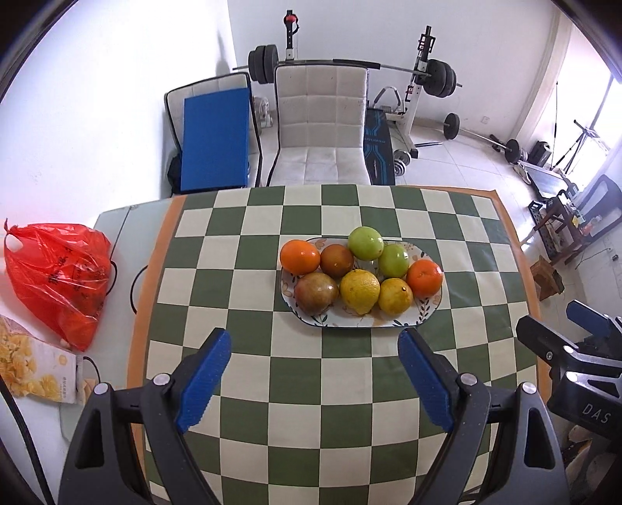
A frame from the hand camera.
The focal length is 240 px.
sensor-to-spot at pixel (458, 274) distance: 0.407 meters
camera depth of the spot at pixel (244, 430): 0.290 meters
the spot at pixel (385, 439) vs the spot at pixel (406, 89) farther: The spot at pixel (406, 89)
